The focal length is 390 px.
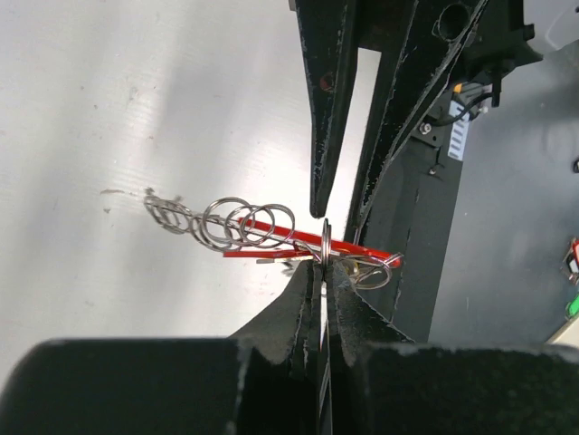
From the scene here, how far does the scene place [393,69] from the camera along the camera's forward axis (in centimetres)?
12.1

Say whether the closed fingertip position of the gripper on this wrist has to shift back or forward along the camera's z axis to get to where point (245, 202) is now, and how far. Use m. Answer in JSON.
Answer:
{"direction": "forward", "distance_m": 0.231}

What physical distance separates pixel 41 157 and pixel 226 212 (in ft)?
0.501

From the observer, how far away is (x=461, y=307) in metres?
0.512

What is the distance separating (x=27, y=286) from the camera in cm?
32.5

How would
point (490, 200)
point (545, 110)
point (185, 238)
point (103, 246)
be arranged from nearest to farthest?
point (103, 246), point (185, 238), point (490, 200), point (545, 110)

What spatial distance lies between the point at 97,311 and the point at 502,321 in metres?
0.522

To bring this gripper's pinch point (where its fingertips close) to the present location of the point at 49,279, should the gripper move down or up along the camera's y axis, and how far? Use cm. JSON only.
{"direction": "down", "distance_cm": 3.0}

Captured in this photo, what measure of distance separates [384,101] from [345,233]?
1.039 ft

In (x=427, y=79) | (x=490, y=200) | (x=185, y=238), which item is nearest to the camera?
(x=427, y=79)

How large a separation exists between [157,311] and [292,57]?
0.922ft

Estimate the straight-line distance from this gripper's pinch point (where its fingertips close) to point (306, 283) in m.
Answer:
0.035

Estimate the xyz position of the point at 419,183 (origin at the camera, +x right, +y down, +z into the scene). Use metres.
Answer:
(0.163, -0.043, 0.479)

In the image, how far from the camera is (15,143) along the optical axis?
0.321 meters

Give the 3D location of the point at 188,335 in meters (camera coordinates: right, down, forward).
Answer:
(-0.092, 0.109, 0.372)

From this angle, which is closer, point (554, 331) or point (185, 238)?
point (185, 238)

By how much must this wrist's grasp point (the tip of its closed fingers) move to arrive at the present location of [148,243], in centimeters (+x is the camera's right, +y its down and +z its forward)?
(-13.6, 0.3, 21.0)

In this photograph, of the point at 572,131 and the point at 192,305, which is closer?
the point at 192,305

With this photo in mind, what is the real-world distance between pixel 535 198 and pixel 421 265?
0.829 feet

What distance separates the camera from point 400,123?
127 millimetres

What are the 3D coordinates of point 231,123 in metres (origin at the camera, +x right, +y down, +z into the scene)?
(-0.055, -0.090, 0.386)

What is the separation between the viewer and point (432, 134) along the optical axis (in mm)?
482

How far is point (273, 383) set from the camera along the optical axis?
4.6 cm

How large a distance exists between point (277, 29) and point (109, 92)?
0.173 meters

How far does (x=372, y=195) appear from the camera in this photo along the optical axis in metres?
0.145

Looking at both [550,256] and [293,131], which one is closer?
[293,131]

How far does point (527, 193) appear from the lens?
56.8cm
